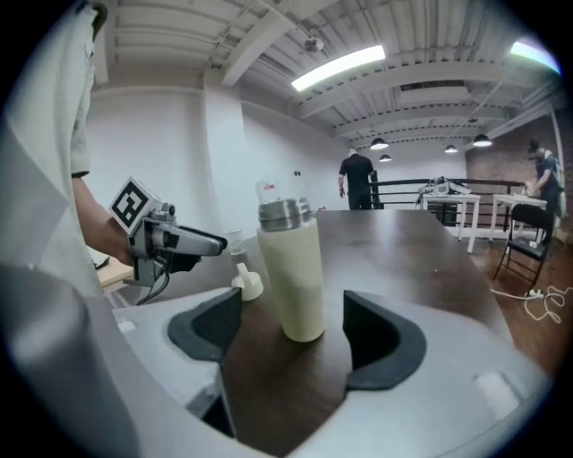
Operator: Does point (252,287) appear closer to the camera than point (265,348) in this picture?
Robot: Nope.
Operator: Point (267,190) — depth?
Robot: It's 195.6 cm away.
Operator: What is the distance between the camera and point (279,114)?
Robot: Approximately 216.5 cm.
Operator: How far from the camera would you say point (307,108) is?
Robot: Its depth is about 236.9 cm.
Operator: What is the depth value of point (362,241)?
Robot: 41.5 cm.
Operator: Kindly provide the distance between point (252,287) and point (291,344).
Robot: The distance is about 11.2 cm.
